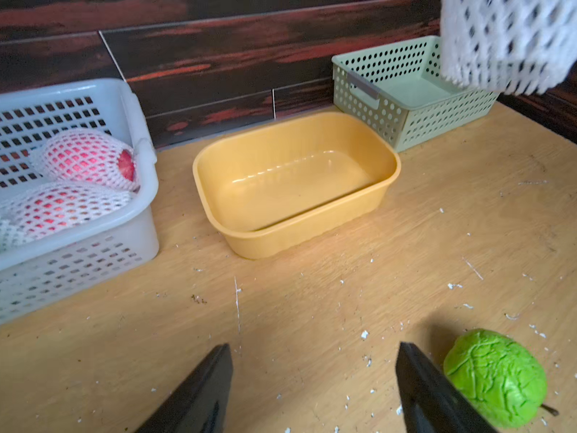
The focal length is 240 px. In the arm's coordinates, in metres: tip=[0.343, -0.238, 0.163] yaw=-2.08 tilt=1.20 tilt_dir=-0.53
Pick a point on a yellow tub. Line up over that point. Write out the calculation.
Yellow tub: pixel (295, 176)
Going straight down, the gripper lands at: (301, 408)
Offset right in the picture ≈ -0.016 m
Offset up in the picture ≈ 0.266 m
Picture right, in the arm's axes = (cos(yaw), sin(yaw)) = (cos(-2.08), sin(-2.08)) = (-0.487, -0.873)
Picture up, in the arm's axes = (-sin(yaw), cos(yaw)) = (0.873, -0.487)
Move = offset right × picture right + offset up × picture up = -0.016 × (-0.487, -0.873) + 0.266 × (0.873, -0.487) = (0.240, -0.116) m
Goal = tip + move = (0.343, -0.238) + (0.240, -0.116) = (0.583, -0.354) m
Distance to move = √(0.240² + (-0.116)²) = 0.267 m
Already lined up (within 0.02 m)? 0.267 ≥ 0.02, so no
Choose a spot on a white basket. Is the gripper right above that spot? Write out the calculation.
White basket: pixel (90, 257)
Going straight down, the gripper lands at: (301, 408)
Offset right in the picture ≈ -0.195 m
Offset up in the picture ≈ 0.096 m
Picture right, in the arm's axes = (cos(yaw), sin(yaw)) = (cos(-2.08), sin(-2.08)) = (-0.487, -0.873)
Picture up, in the arm's axes = (-sin(yaw), cos(yaw)) = (0.873, -0.487)
Move = offset right × picture right + offset up × picture up = -0.195 × (-0.487, -0.873) + 0.096 × (0.873, -0.487) = (0.179, 0.123) m
Goal = tip + move = (0.343, -0.238) + (0.179, 0.123) = (0.522, -0.115) m
Distance to move = √(0.179² + 0.123²) = 0.217 m
Lined up (within 0.02 m)? 0.217 ≥ 0.02, so no
